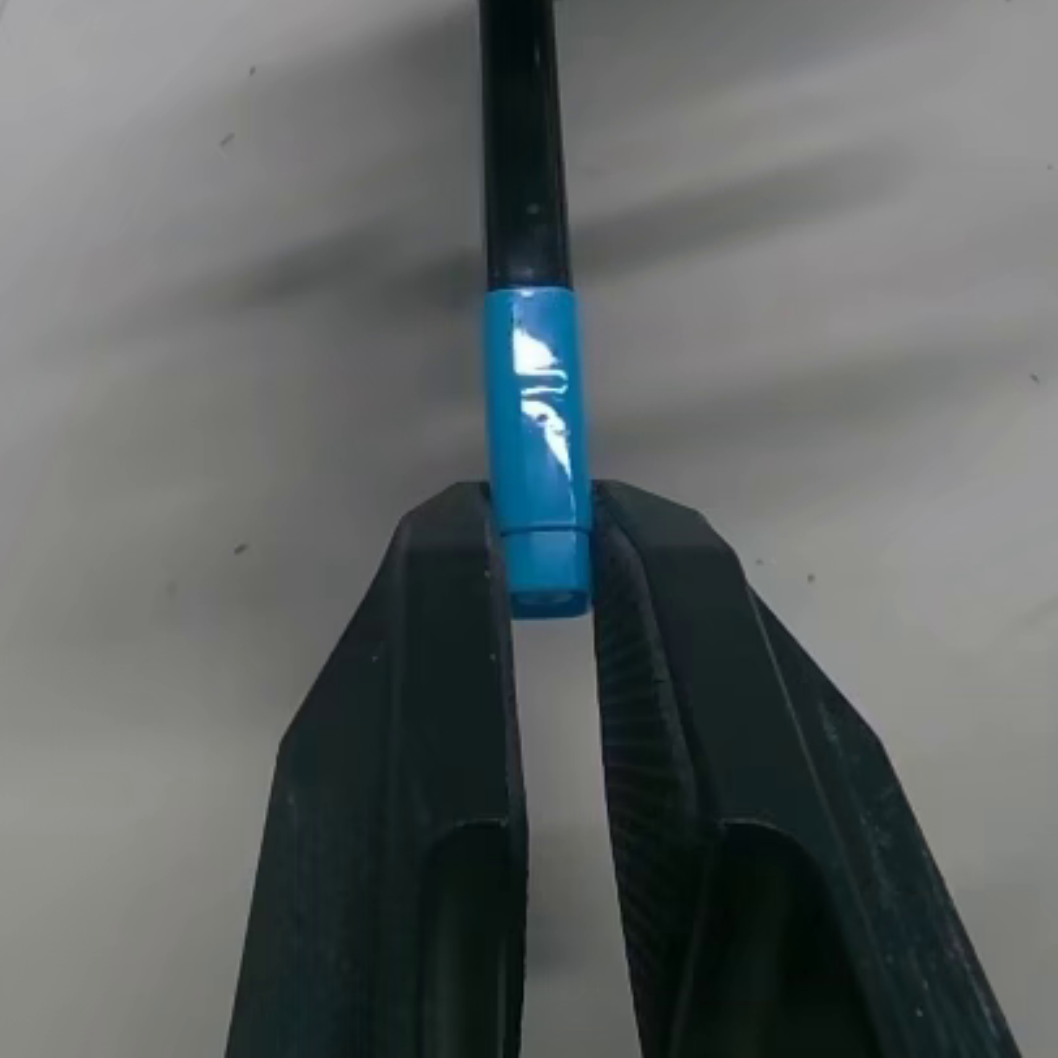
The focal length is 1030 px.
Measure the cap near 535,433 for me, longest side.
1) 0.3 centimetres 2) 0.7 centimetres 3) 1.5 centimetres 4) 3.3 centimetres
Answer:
4
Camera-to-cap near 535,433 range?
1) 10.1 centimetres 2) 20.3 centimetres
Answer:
1
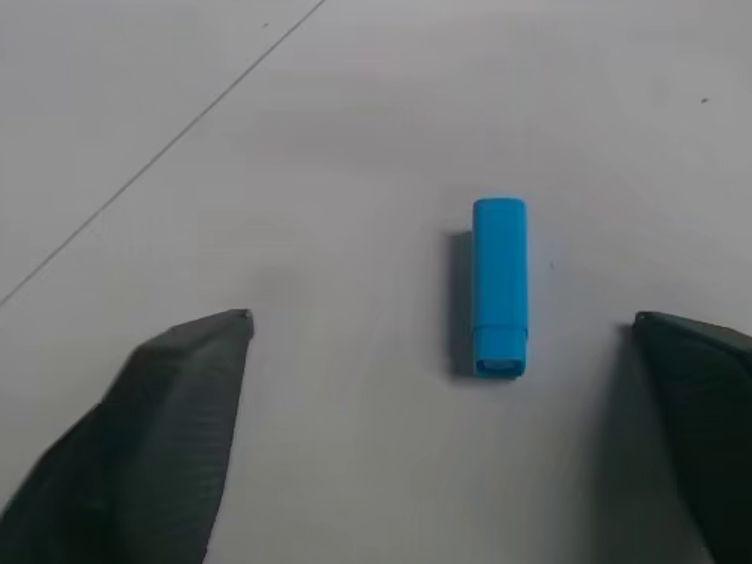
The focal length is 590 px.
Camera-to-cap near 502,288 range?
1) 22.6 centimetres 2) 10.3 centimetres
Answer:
2
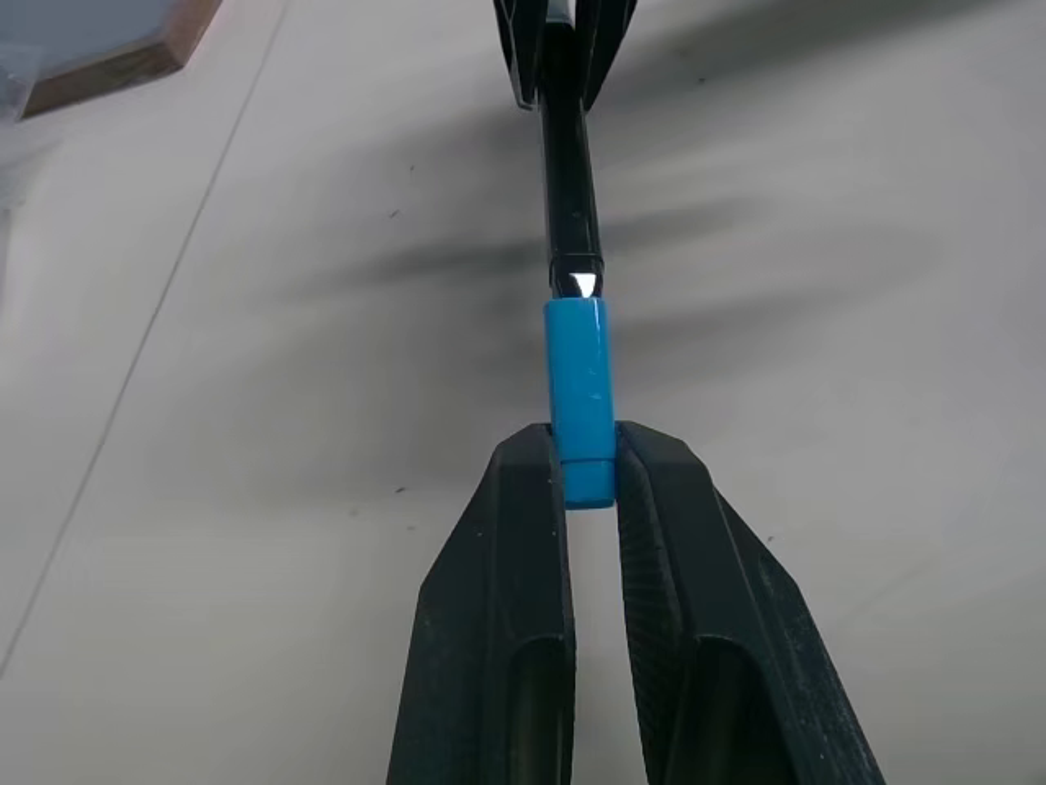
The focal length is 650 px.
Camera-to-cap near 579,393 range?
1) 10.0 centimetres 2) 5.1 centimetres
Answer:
1
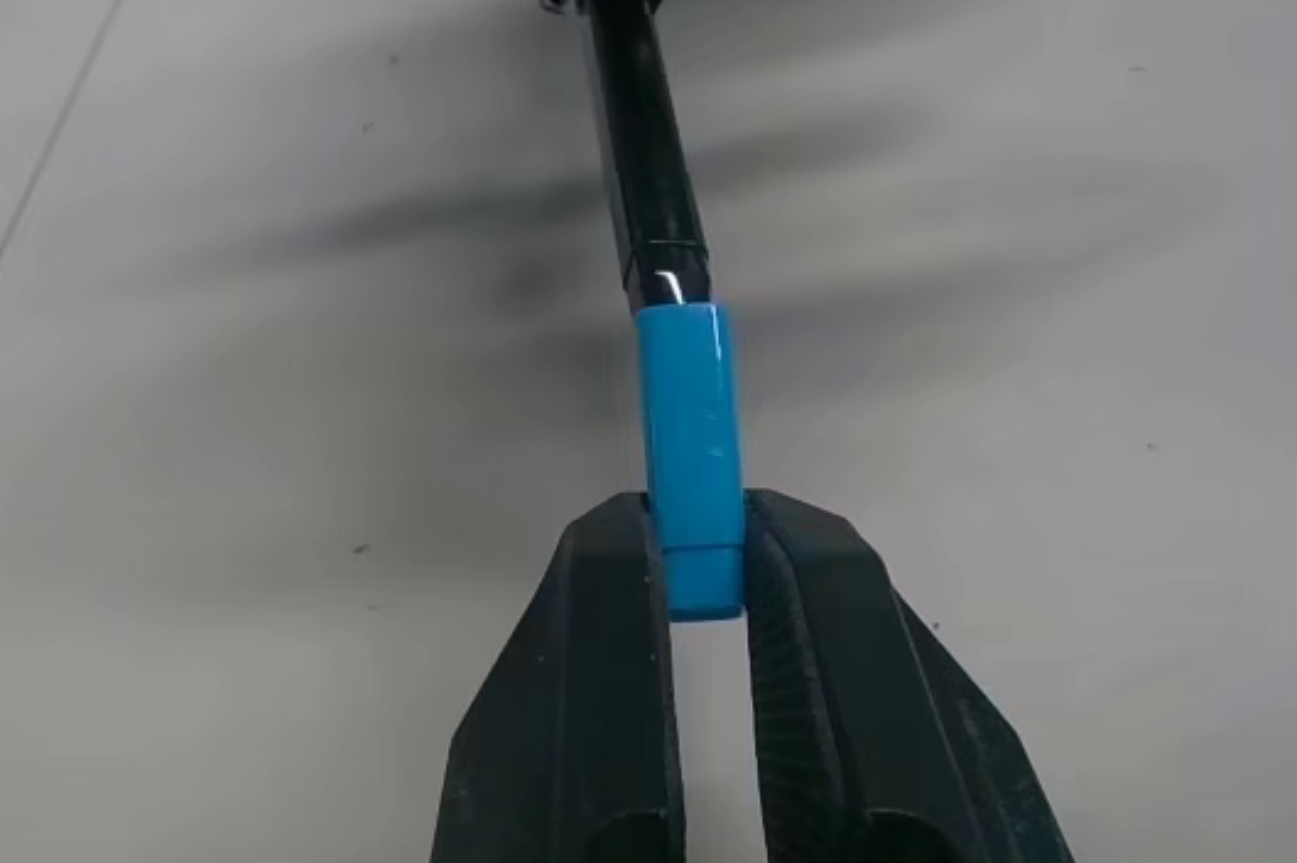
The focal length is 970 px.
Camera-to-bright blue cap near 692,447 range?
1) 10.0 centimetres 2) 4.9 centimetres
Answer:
1
